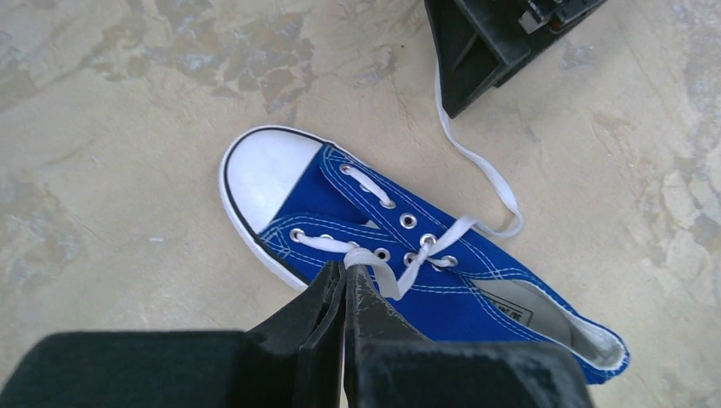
Query: how far past the spot at pixel x=243, y=375 is the spot at pixel x=246, y=36, depth-wise
Reply in plain English.
Result: Along the optical axis, the spot at pixel x=246, y=36 is offset behind the spot at pixel x=243, y=375 by 25.3 centimetres.
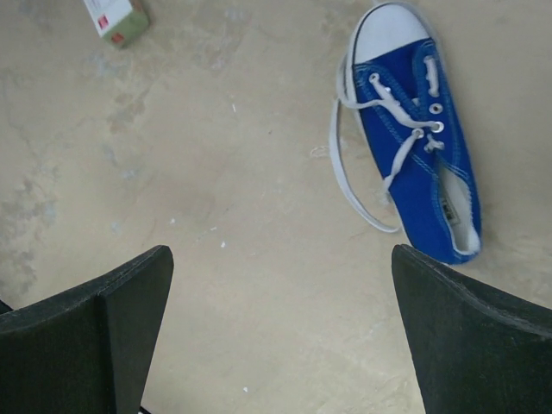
Query: how far past the shoe at pixel x=417, y=164 is the spot at pixel x=383, y=302, depth-wise
Reply in plain English.
Result: Along the optical axis, the spot at pixel x=383, y=302 is offset behind the shoe at pixel x=417, y=164 by 4.9 centimetres.
